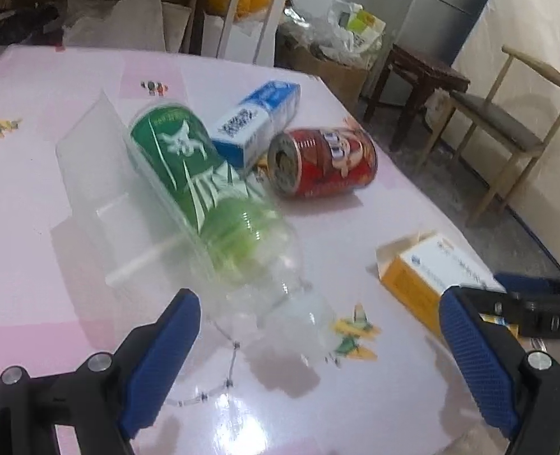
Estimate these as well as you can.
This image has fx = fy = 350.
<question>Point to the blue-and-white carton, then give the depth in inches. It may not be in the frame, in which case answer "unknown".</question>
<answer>x=258, y=118, 13.7 inches</answer>
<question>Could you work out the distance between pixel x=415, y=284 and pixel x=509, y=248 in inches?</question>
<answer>51.0</answer>
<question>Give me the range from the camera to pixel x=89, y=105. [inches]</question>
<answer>14.4</answer>
